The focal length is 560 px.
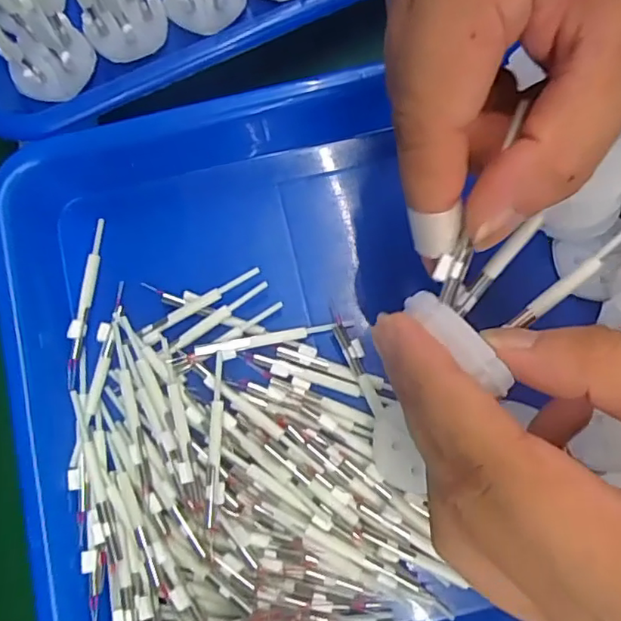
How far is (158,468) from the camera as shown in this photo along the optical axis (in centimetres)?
22.5

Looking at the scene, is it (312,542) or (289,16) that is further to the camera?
(289,16)

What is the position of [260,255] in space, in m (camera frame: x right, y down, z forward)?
(-0.023, -0.025, 0.257)

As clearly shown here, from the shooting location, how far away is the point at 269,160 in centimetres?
26.2

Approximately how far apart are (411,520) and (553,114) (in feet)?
0.513

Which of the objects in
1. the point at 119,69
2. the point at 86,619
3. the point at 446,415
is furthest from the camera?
the point at 119,69

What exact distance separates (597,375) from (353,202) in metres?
0.146

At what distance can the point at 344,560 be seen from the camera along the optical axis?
213 millimetres

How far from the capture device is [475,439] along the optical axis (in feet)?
0.427

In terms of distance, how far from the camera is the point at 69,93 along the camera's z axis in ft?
0.866

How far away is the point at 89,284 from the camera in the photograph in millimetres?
248

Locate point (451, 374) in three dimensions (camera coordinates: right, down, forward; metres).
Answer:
(0.035, 0.016, 0.140)

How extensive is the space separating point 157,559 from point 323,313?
0.384 ft

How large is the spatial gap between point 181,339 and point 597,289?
7.03 inches

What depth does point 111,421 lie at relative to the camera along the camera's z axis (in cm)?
23.8

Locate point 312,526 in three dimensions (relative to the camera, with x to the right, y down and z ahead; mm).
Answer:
(1, 82, 213)

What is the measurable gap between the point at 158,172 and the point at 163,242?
0.104ft

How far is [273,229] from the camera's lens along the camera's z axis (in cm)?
25.9

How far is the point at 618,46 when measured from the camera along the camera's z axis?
141mm

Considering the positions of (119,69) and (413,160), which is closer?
(413,160)

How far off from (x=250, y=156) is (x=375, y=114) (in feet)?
0.198

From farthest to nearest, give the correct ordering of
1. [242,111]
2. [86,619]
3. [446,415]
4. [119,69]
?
[119,69] → [242,111] → [86,619] → [446,415]

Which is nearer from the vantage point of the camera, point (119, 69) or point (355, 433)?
point (355, 433)
